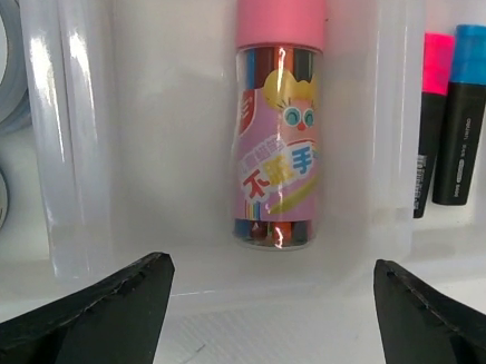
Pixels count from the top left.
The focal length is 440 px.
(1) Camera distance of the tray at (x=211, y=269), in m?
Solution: Approximately 0.221 m
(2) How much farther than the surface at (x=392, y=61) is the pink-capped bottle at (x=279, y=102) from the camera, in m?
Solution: Approximately 0.029 m
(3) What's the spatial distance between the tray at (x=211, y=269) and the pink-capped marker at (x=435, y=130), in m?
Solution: Approximately 0.149 m
